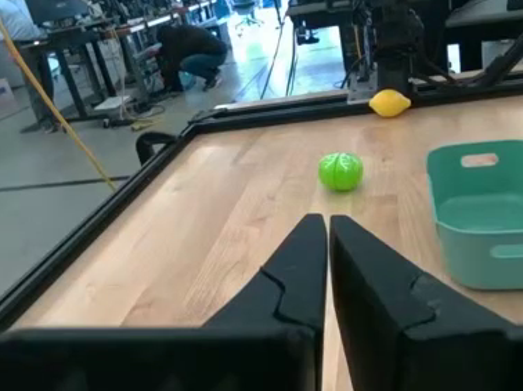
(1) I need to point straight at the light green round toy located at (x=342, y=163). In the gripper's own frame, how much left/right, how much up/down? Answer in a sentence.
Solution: In the end effector's frame, pointing the fingers straight at the light green round toy located at (x=342, y=163) calls for a shift of 4.7 cm right and 11.5 cm down.
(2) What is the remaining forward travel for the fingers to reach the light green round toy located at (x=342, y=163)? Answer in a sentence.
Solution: The approach-axis offset between the TCP and the light green round toy located at (x=342, y=163) is 36.2 cm.
